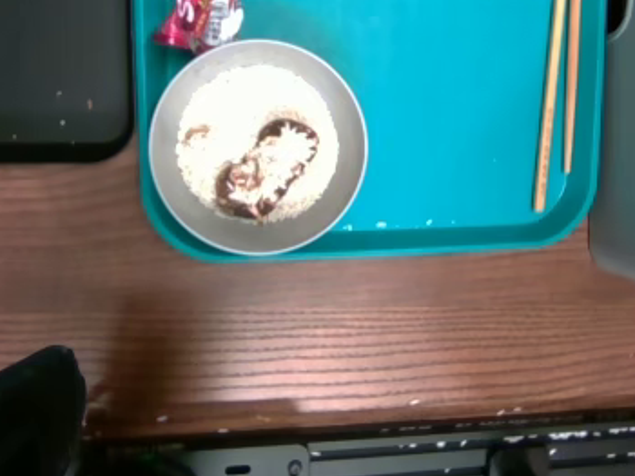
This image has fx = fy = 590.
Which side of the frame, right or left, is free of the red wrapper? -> right
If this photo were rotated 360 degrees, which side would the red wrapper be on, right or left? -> left
